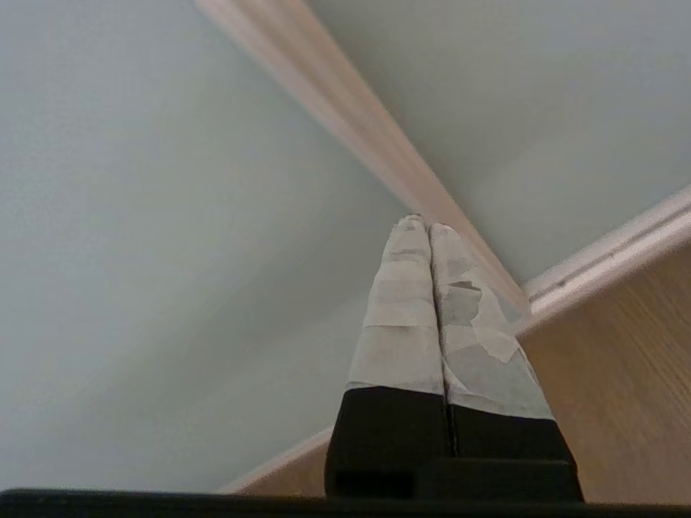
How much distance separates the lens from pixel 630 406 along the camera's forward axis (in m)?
0.723

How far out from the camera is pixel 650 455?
69.3 cm

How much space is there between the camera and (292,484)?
918mm

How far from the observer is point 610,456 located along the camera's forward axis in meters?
0.715

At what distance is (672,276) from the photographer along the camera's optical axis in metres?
0.745

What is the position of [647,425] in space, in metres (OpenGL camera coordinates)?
(0.491, -0.271, -0.705)

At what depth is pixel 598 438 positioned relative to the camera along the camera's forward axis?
0.729 metres

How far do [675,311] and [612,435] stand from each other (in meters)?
0.235

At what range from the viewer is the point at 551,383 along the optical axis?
778 millimetres

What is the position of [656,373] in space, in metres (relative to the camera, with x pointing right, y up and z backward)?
(0.516, -0.190, -0.720)

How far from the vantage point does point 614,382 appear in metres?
0.741

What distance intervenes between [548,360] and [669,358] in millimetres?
191

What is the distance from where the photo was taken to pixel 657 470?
68.4 centimetres

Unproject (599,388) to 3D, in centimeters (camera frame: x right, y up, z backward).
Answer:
(43.3, -22.0, -74.8)
